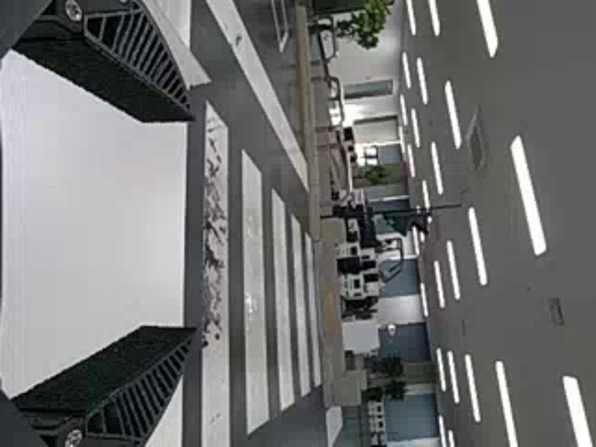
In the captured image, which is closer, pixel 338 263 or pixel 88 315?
pixel 88 315

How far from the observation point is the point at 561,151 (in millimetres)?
3216

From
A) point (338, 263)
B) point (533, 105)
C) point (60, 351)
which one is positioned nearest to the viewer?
point (60, 351)

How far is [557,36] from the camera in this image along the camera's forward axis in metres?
3.125

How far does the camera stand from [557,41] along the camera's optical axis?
3132mm

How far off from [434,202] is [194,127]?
7.899 metres

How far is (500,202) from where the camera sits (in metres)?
4.954

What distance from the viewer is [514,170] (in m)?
4.321

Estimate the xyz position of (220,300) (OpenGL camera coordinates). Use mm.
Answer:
(-499, -508, -2726)

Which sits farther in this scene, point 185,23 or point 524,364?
point 524,364

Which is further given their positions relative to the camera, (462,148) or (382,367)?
(382,367)

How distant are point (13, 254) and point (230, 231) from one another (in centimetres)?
266.5

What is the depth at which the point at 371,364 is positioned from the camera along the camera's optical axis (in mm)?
13236

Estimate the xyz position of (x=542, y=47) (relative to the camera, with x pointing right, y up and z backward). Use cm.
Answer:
(219.6, 158.5, -339.4)

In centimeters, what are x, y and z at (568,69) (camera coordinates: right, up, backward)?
(215.4, 122.7, -298.7)

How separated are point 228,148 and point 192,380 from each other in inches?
67.92

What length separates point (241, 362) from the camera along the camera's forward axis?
9.689 ft

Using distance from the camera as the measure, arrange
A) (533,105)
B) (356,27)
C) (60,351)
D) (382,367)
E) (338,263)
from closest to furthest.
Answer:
(60,351)
(533,105)
(356,27)
(338,263)
(382,367)

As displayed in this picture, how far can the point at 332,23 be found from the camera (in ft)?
26.405

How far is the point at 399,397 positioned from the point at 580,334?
10.855m

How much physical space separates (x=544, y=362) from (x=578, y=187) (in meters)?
2.042

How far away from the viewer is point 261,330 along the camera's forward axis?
3493 mm

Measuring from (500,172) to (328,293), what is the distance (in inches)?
144.47
